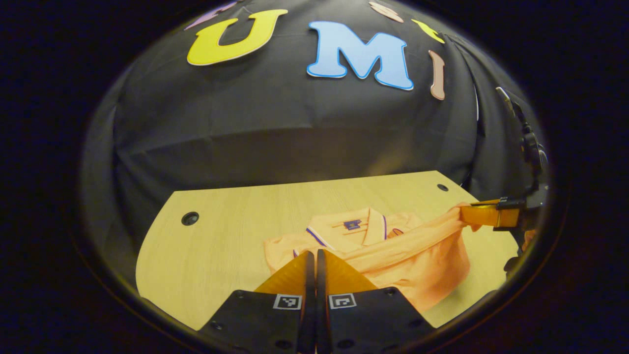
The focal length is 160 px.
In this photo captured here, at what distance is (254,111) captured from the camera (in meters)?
0.366

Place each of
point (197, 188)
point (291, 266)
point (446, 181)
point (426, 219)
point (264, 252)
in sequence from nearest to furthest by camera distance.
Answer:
point (291, 266) < point (264, 252) < point (426, 219) < point (197, 188) < point (446, 181)

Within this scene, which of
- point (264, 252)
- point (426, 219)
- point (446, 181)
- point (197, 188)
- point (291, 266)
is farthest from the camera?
point (446, 181)

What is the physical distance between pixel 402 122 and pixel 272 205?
51.9cm

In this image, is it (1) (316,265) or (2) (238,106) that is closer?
(1) (316,265)

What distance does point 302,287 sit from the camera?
0.077 m

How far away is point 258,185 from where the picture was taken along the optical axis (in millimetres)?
487

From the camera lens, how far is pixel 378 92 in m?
0.389

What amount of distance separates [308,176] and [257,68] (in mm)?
414

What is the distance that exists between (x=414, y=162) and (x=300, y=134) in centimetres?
48.8

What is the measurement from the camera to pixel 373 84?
1.229 feet

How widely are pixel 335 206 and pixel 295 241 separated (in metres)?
0.156

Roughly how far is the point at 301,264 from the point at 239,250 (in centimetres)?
21.9

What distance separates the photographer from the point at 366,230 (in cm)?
30.6

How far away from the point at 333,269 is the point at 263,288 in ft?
0.178

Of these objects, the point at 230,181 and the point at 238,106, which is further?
the point at 230,181

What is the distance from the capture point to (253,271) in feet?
0.725

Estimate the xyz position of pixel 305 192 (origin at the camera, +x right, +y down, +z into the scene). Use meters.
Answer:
(-0.025, 0.037, 0.443)

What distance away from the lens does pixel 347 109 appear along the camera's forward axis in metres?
0.407

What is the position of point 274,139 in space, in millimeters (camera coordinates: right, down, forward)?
(-113, -135, 419)

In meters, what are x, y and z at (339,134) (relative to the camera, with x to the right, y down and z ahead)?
(0.075, -0.158, 0.447)

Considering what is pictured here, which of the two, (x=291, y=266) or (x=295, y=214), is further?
(x=295, y=214)

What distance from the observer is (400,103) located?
0.406 m
